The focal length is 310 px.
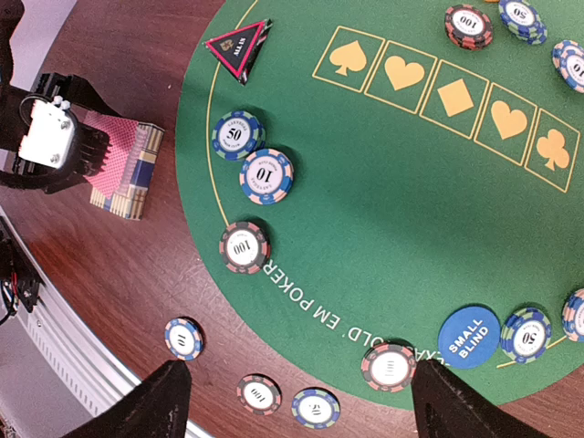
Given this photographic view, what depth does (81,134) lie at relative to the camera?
17.3 cm

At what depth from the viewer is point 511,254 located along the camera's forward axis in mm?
186

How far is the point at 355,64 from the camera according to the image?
8.82 inches

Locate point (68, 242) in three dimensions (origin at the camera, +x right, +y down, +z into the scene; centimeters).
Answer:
(-28.0, 3.1, 30.9)

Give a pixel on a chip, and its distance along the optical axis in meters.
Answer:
(525, 335), 0.170 meters

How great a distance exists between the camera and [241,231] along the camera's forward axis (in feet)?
0.758

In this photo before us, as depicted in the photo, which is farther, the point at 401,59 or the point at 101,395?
the point at 101,395

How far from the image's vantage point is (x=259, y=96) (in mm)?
245

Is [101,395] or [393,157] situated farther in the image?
[101,395]

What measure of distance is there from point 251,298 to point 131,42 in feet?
1.082

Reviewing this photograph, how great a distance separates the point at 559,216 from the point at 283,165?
0.712 feet

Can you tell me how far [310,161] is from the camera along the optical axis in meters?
0.230

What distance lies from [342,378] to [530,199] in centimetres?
19.6

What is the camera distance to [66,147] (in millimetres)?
173

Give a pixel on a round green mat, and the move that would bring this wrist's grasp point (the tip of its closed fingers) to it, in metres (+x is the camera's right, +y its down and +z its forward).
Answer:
(392, 182), offset (0.067, -0.079, 0.121)

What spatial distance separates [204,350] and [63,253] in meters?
0.233

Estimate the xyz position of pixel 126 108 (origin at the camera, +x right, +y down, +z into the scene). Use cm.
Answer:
(-18.7, -11.9, 29.1)

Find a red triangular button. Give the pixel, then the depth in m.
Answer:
(239, 47), 0.242 m

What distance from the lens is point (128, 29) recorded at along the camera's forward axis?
0.306 metres

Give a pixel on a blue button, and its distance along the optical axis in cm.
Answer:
[470,337], 18.7 cm
